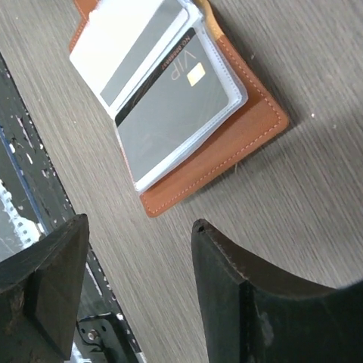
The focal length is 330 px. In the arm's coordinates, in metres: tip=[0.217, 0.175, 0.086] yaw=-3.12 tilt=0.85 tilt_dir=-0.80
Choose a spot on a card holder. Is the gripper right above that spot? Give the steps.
Card holder: pixel (229, 147)
Going straight down, the gripper lands at: (217, 184)
Gap right in the image ~ 0.018 m
Gap up in the image ~ 0.030 m
Image right, in the arm's axes = (cos(yaw), sin(yaw)) = (cos(-3.12), sin(-3.12)) = (-1.000, -0.022)
Image up, in the arm's axes = (-sin(yaw), cos(yaw)) = (0.022, -1.000)
Move = gap right * image right + gap up * image up = 0.018 * (-1.000, -0.022) + 0.030 * (0.022, -1.000) = (-0.017, -0.030) m
Goal = tip + move = (0.217, 0.175) + (-0.017, -0.030) = (0.200, 0.145) m
Length of the move = sqrt((-0.017)**2 + (-0.030)**2) = 0.034 m
Lined up (within 0.02 m)? 0.034 >= 0.02, so no
